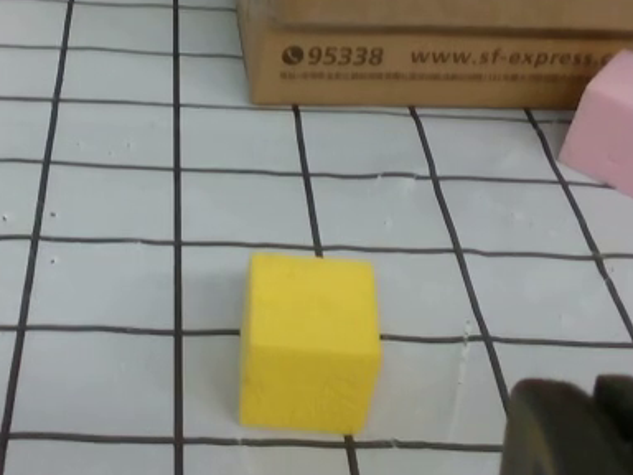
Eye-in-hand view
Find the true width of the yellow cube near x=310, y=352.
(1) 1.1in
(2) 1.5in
2
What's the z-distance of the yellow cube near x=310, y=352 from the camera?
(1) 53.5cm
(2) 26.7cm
2
